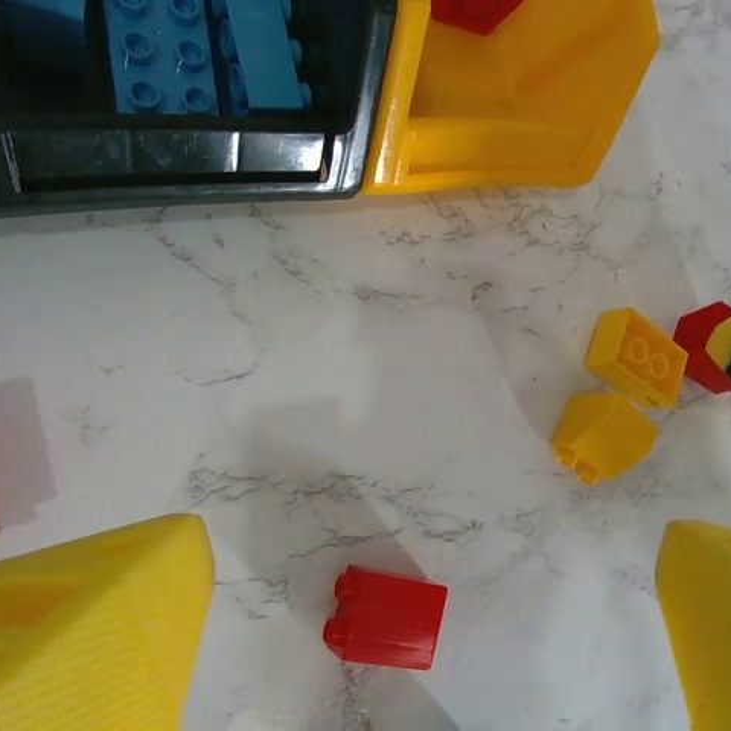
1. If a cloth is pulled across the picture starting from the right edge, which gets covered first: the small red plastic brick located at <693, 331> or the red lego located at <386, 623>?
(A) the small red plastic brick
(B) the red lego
(A) the small red plastic brick
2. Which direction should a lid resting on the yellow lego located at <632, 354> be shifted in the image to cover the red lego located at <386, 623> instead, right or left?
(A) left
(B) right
(A) left
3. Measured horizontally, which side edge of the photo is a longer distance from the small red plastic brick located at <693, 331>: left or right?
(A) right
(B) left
(B) left
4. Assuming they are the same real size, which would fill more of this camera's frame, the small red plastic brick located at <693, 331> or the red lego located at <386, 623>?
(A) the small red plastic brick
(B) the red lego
(B) the red lego
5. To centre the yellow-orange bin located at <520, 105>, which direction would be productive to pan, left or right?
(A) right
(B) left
(A) right
